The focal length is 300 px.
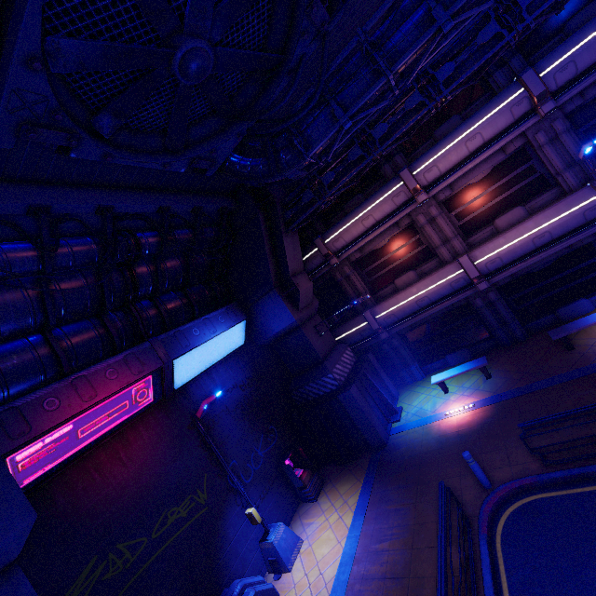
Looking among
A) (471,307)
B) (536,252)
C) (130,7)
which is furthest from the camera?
(471,307)

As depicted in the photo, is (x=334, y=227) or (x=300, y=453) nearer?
(x=300, y=453)

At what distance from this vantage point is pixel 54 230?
7.24m

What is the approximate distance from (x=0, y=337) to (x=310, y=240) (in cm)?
1299

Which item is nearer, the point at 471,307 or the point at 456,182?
the point at 456,182

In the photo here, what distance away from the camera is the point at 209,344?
40.4 ft

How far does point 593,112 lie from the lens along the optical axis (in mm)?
11070

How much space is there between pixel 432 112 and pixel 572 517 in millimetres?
11766

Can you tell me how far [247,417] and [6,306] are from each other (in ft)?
29.4

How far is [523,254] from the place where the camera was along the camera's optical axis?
12.3 meters

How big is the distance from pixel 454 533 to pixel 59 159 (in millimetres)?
13023

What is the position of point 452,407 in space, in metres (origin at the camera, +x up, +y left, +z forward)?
(-4.48, -6.31, 12.20)

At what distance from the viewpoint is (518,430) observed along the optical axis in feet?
30.1

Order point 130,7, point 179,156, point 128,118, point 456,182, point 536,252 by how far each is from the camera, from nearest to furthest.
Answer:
1. point 130,7
2. point 128,118
3. point 179,156
4. point 536,252
5. point 456,182

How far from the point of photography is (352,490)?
11.3m

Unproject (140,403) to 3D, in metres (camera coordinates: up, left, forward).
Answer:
(-3.43, 5.13, 9.68)

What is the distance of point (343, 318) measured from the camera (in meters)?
17.3

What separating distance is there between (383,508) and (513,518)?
12.3ft

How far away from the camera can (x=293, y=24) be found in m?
6.00

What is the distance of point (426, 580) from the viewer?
22.8 feet

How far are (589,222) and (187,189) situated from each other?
15.1 meters

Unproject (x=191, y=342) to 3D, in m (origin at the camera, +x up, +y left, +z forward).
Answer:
(-1.69, 4.06, 11.36)

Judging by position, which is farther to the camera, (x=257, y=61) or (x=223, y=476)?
(x=223, y=476)
